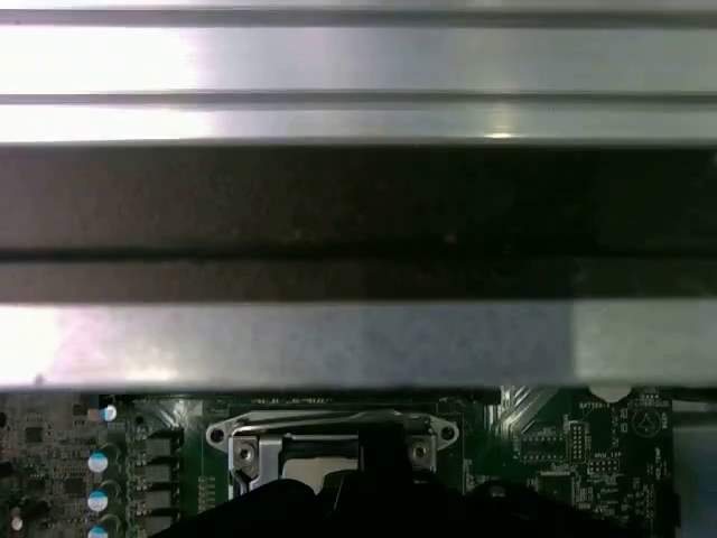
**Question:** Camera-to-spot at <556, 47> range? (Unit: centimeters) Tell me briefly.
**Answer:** Maybe 20.9 centimeters.

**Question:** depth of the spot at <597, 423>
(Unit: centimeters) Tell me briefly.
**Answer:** Estimated at 18.4 centimeters.

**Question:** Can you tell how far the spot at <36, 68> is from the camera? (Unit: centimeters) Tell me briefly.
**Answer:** The spot at <36, 68> sits about 20.3 centimeters away.

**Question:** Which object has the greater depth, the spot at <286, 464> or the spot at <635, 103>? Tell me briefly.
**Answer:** The spot at <635, 103> is more distant.

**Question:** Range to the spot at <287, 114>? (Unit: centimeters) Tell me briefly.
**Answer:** Estimated at 20.6 centimeters.

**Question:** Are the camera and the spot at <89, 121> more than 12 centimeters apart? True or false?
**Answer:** true

